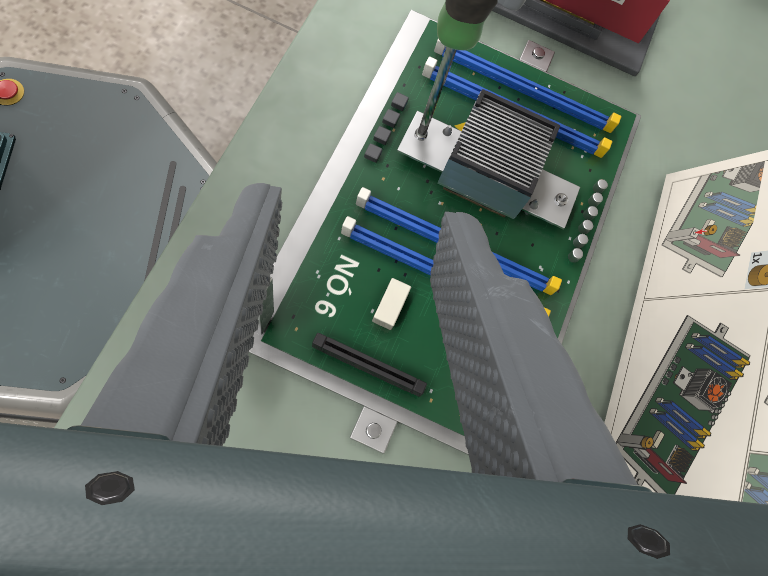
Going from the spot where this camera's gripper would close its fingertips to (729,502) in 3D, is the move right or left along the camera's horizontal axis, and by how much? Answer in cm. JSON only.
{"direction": "right", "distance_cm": 5.1}

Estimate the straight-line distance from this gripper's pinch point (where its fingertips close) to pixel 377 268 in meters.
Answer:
0.243

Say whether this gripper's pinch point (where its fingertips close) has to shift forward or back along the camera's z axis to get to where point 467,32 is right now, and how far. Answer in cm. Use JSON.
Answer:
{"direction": "forward", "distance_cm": 14.5}

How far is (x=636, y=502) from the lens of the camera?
0.081 m

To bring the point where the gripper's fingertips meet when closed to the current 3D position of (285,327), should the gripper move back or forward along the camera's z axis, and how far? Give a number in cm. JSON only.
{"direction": "forward", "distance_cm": 22.1}

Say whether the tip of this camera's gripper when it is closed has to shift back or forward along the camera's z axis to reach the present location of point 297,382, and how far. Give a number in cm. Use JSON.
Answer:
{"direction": "forward", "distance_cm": 22.2}

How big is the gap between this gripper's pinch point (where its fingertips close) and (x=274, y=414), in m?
0.241

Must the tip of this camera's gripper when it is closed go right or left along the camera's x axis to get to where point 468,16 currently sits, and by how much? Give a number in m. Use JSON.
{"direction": "right", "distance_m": 0.050}

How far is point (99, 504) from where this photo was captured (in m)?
0.067

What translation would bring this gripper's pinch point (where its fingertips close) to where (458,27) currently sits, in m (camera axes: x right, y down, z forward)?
(0.046, -0.119, 0.142)

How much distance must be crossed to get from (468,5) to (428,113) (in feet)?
0.367

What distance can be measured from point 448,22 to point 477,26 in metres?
0.015

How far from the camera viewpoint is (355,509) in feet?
0.237

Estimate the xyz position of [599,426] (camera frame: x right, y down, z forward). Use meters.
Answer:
(0.036, 0.023, 0.113)

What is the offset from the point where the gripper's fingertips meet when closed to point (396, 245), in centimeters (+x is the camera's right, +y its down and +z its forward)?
(1.6, -1.2, 24.2)

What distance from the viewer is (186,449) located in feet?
0.250

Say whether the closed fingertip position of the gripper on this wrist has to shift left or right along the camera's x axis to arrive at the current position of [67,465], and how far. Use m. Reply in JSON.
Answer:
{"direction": "left", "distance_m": 0.026}

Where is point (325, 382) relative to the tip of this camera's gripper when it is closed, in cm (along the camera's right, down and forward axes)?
(-2.9, 7.6, 22.1)

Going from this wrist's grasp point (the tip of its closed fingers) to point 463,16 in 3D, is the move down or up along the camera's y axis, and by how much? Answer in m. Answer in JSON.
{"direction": "up", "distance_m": 0.121}
